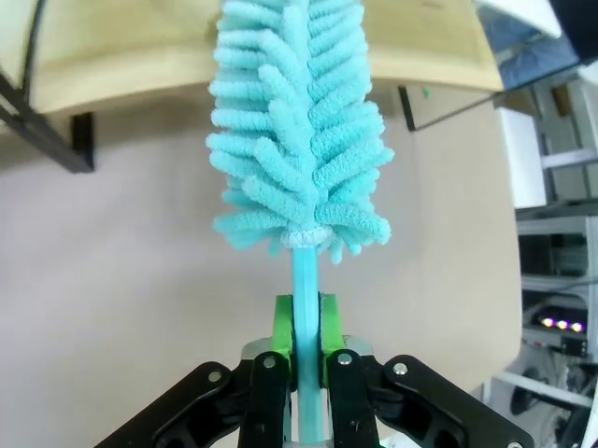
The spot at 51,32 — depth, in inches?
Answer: The camera is 5.8 inches from the spot at 51,32.
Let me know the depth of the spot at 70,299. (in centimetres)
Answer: 27.8 centimetres, roughly.
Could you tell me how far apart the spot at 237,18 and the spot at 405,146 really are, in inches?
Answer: It comes to 15.2 inches.
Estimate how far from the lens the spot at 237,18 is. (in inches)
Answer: Estimated at 5.1 inches.
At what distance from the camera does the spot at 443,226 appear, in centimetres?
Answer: Around 49.3 centimetres.
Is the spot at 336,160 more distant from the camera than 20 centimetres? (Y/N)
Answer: N
